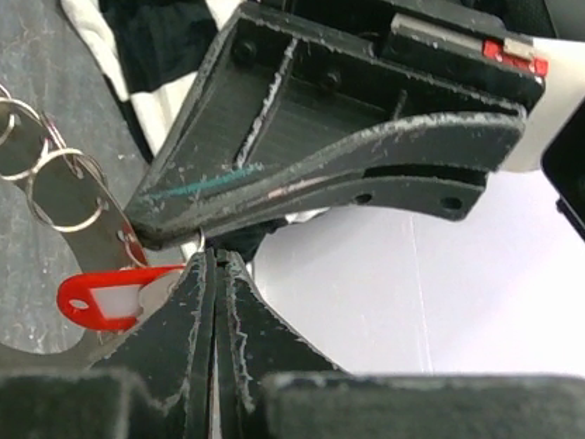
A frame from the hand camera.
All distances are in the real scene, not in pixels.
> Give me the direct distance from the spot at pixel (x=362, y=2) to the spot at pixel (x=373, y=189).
Roughly 0.061m.
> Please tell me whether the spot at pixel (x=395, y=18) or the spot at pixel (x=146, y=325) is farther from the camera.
It's the spot at pixel (x=395, y=18).
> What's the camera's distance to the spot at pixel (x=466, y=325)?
0.816m or so.
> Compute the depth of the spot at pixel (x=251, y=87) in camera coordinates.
The spot at pixel (x=251, y=87) sits about 0.201m away.
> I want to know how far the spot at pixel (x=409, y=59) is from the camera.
Approximately 0.195m.
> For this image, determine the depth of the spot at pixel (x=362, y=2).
0.198m from the camera.
